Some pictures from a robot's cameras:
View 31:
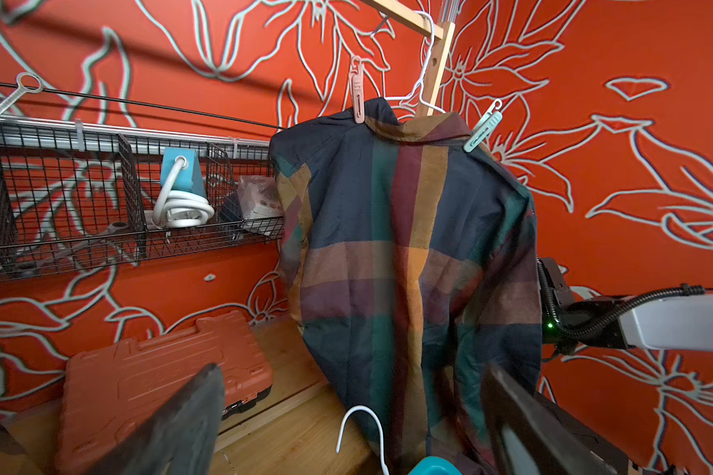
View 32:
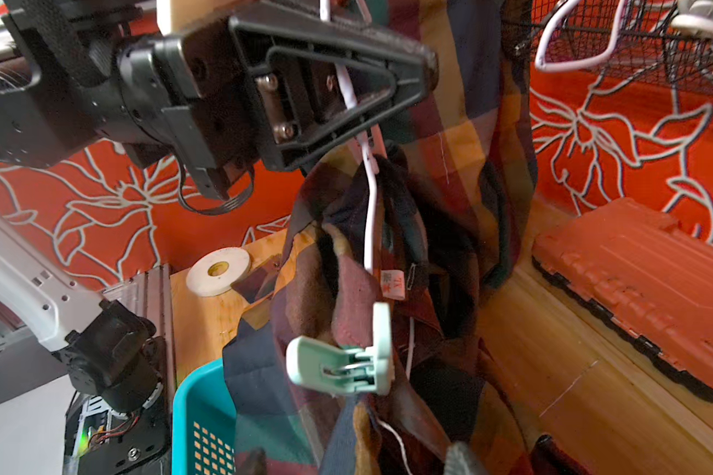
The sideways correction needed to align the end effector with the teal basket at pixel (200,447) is 16 cm to the left.
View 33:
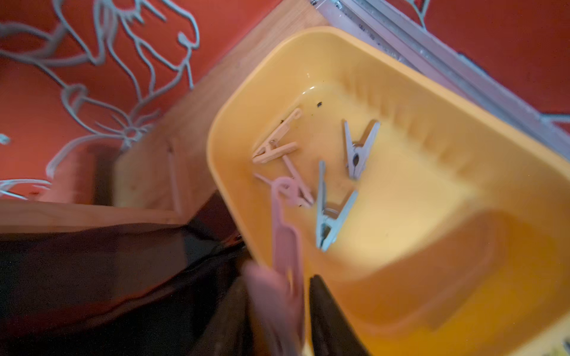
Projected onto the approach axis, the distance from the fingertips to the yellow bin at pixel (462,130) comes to 6 cm.
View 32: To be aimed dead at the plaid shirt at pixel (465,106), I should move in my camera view up.
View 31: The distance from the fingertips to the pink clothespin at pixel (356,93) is 32 cm.
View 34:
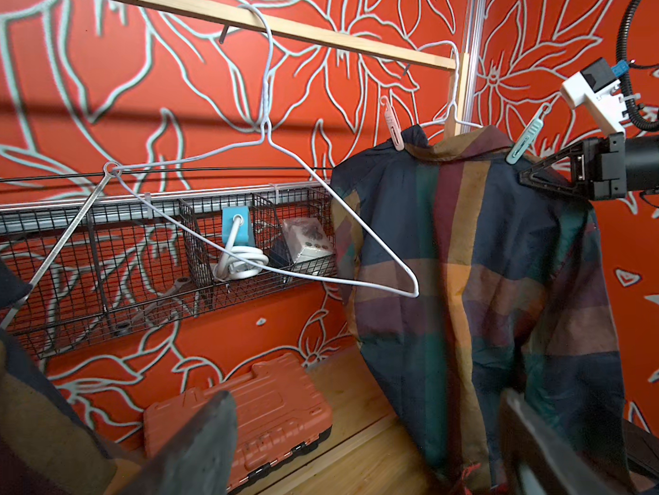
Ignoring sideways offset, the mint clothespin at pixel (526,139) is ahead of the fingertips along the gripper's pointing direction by 36 cm.
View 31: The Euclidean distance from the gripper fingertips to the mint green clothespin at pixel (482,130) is 36 cm.
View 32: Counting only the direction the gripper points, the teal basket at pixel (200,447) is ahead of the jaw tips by 18 cm.
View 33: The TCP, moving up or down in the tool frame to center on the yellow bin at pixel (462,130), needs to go 5 cm up.
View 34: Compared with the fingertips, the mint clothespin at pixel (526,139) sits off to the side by 21 cm to the right.
